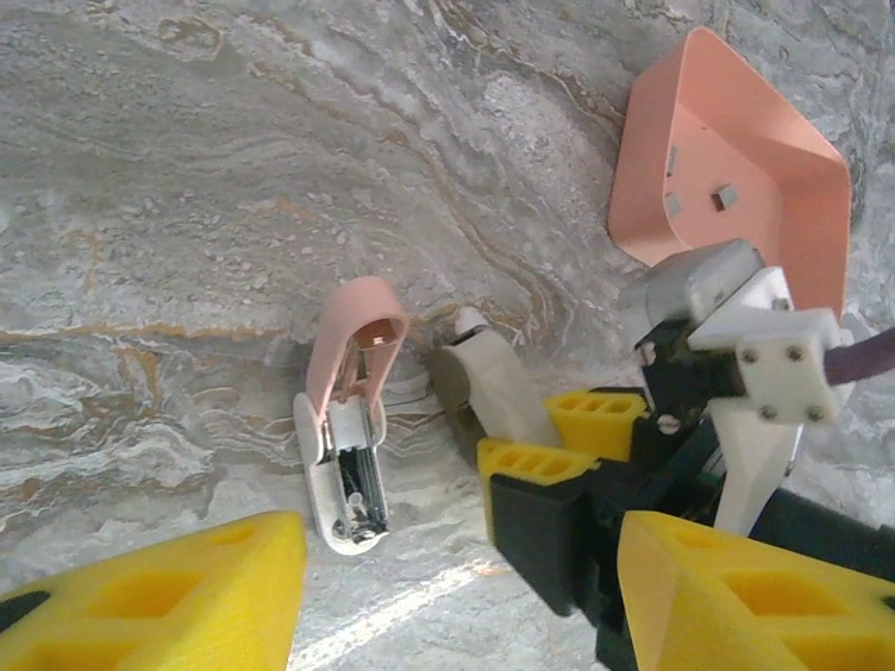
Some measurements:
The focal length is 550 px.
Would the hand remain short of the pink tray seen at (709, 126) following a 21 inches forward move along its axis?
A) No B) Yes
A)
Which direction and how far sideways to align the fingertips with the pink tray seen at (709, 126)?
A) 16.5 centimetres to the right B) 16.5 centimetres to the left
A)
